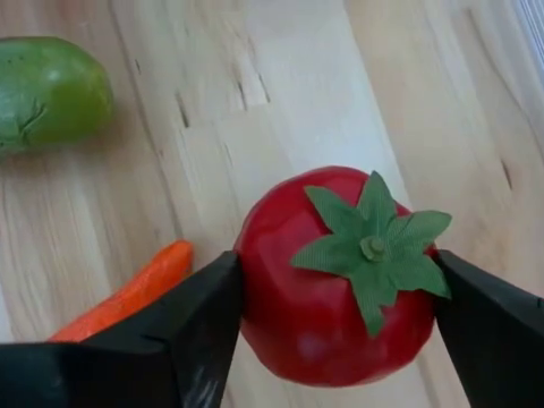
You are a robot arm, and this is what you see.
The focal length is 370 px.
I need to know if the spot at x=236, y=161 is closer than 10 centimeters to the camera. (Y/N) N
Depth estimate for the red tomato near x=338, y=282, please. ~8.7 centimeters
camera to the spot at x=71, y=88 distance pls ~12.5 centimeters
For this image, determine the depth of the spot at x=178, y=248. ~14.2 centimeters
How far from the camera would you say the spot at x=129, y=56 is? ~15.4 centimeters
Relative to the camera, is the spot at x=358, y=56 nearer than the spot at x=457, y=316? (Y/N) N
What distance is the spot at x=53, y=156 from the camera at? ~15.4 centimeters
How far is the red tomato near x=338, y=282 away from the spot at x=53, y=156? ~12.9 centimeters
